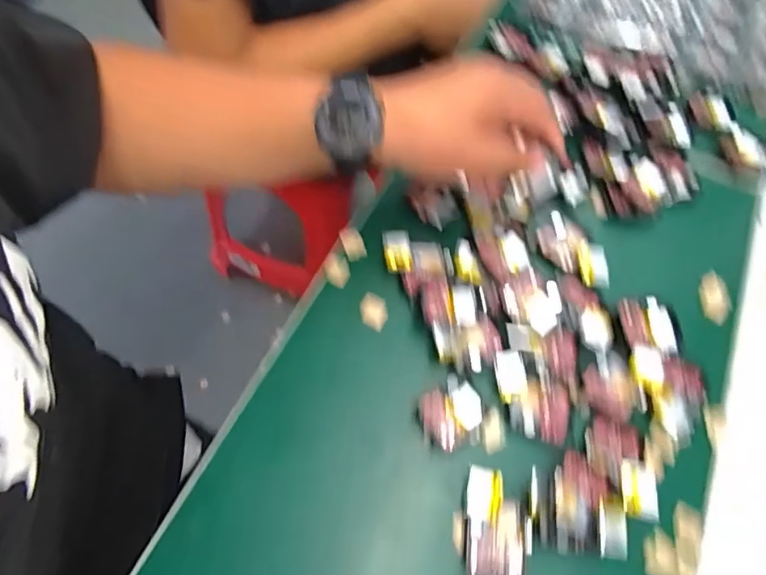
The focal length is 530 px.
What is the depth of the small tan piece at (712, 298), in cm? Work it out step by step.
Edges: (708, 271), (721, 325)
Actual span ≈ 4.3 cm
Span in pixels = √((721 − 708)² + (325 − 271)²) = 56 px
Depth = focal length × actual span ÷ span in pixels = 530 × 4.3 ÷ 56 = 40.7 cm
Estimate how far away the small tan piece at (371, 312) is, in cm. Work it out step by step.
Edges: (373, 293), (373, 330)
Actual span ≈ 2.7 cm
Span in pixels = 330 − 293 = 37 px
Depth = focal length × actual span ÷ span in pixels = 530 × 2.7 ÷ 37 = 38.7 cm
